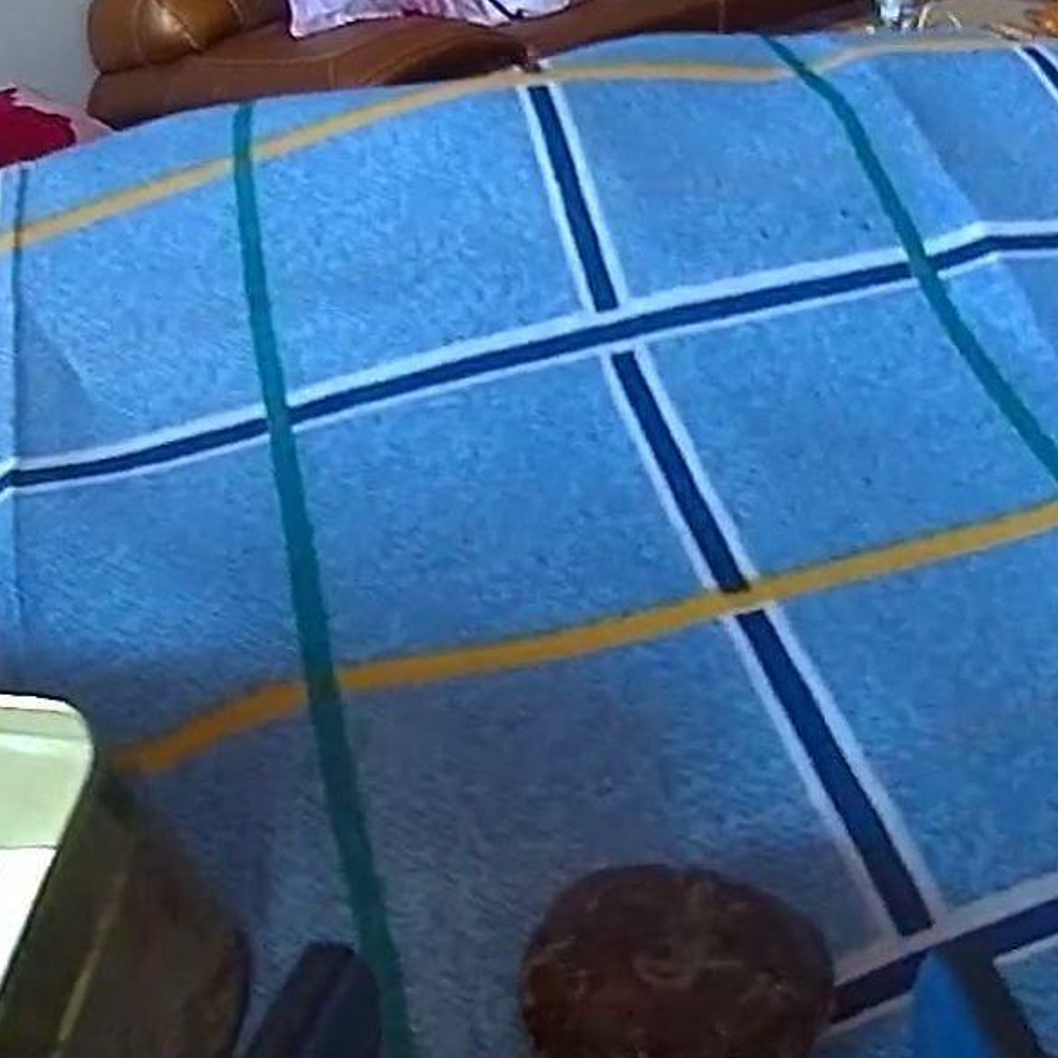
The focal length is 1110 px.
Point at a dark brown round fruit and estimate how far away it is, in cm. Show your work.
Pixel: (677, 995)
Edges: (519, 999), (832, 999)
Size in the image = 832 - 519 = 313 px
True size ~ 3.9 cm
Depth = focal length * true size / size in the image = 1110 * 3.9 / 313 = 13.8 cm
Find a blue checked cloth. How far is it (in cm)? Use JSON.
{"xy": [878, 481], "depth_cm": 22.1}
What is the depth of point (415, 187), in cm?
24.2
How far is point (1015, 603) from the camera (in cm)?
19.9
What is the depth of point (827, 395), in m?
0.236
